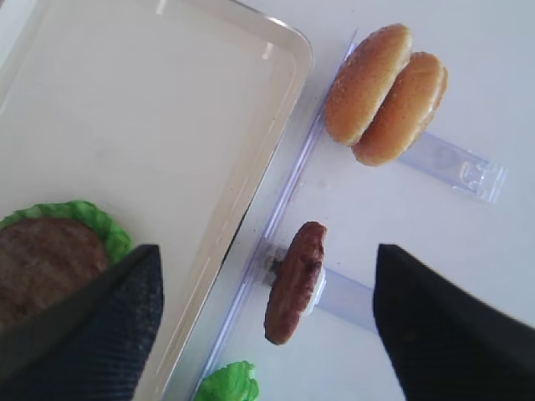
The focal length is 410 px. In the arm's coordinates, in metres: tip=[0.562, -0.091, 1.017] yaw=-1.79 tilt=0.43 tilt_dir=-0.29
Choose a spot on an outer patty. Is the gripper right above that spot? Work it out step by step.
Outer patty: pixel (51, 256)
Going straight down, the gripper lands at: (257, 229)
Gap right in the picture ≈ -0.154 m
Gap up in the picture ≈ -0.018 m
Picture right, in the arm's axes = (cos(yaw), sin(yaw)) = (cos(-1.79), sin(-1.79)) = (-0.217, -0.976)
Picture up, in the arm's axes = (-sin(yaw), cos(yaw)) = (0.976, -0.217)
Move = gap right · picture right + gap up · picture up = -0.154 · (-0.217, -0.976) + (-0.018) · (0.976, -0.217) = (0.016, 0.154) m
New position = tip + move = (0.562, -0.091) + (0.016, 0.154) = (0.578, 0.063) m
Length of the move = √(0.016² + 0.154²) = 0.155 m
Lined up (within 0.02 m)? 0.155 ≥ 0.02, so no
